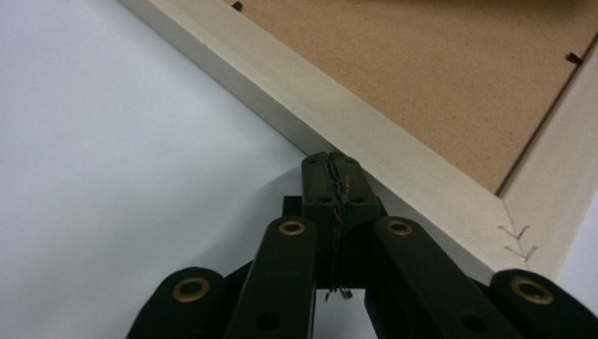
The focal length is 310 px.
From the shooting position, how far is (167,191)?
145 millimetres

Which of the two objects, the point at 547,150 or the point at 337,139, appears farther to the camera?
the point at 547,150

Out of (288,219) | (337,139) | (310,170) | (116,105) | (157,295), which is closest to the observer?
(157,295)

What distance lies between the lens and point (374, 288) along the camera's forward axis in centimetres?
7.3

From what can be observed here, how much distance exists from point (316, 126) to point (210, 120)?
6.4cm

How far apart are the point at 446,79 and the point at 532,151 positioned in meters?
0.063

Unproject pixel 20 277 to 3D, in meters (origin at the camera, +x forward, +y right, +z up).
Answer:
(0.125, -0.114, -0.044)

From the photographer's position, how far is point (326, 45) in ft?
0.611

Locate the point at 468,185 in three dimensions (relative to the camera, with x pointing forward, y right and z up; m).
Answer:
(0.137, 0.076, -0.007)

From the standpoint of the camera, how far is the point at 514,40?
210 mm

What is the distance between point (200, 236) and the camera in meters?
0.137

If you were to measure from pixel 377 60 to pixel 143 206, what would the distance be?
15.4 cm

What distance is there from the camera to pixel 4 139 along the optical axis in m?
0.150

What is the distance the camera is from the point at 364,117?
5.78 inches

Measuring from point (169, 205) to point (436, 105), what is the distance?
0.155 meters

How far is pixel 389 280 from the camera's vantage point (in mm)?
63

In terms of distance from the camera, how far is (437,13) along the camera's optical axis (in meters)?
0.214

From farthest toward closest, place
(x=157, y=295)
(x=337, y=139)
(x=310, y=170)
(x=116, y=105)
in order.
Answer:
(x=116, y=105) → (x=337, y=139) → (x=310, y=170) → (x=157, y=295)

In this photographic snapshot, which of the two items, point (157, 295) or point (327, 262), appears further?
point (327, 262)

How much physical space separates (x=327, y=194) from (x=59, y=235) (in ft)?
0.411

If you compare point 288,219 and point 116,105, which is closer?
point 288,219

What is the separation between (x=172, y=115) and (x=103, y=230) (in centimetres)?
6.6

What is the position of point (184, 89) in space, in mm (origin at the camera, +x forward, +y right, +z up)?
(171, -64, 45)
